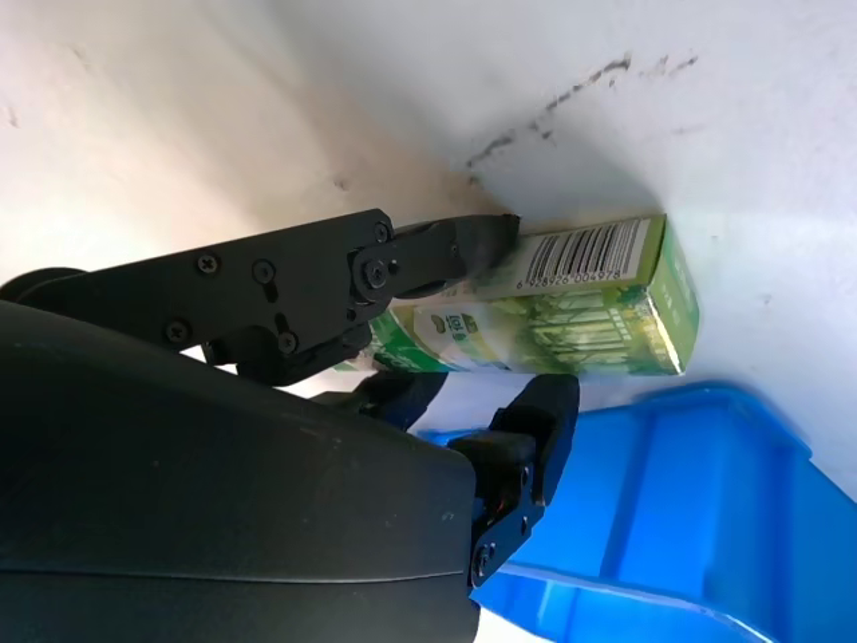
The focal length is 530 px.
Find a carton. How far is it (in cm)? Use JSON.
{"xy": [589, 315], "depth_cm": 13.1}
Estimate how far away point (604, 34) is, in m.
0.103
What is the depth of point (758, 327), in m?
0.157
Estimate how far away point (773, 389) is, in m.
0.182
